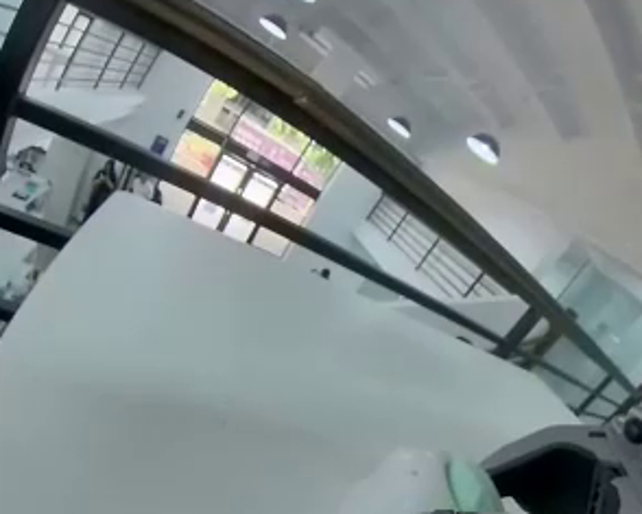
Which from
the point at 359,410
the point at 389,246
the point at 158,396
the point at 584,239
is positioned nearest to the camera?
the point at 158,396

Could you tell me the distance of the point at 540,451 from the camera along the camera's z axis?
0.161m

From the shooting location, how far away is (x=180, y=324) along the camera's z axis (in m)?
0.293

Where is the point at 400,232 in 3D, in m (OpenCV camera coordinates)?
(1.658, -0.551, 7.129)

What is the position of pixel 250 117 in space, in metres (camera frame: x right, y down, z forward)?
(-1.466, -2.739, 6.941)

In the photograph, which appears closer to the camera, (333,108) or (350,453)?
(350,453)

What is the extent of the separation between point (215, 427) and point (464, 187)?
6.821 meters

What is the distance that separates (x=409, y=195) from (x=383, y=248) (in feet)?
22.497

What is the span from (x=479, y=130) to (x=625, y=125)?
3.222 metres

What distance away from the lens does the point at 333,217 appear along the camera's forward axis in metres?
8.010

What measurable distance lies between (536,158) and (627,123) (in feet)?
6.035

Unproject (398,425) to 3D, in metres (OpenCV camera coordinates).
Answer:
(0.073, 0.174, 0.310)

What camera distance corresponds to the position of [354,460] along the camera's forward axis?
0.237 meters

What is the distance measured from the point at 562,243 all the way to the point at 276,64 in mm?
4867

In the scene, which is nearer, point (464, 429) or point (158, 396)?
point (158, 396)

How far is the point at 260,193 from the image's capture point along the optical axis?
7623 millimetres

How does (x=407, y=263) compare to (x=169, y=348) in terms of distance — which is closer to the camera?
(x=169, y=348)

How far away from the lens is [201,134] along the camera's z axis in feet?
23.307

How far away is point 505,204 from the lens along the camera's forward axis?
5195 millimetres

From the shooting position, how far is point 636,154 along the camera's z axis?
334.6 cm

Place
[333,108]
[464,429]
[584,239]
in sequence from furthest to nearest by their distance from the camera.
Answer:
[584,239]
[333,108]
[464,429]

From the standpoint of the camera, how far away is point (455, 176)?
657.4 cm

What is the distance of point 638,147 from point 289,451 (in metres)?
5.431
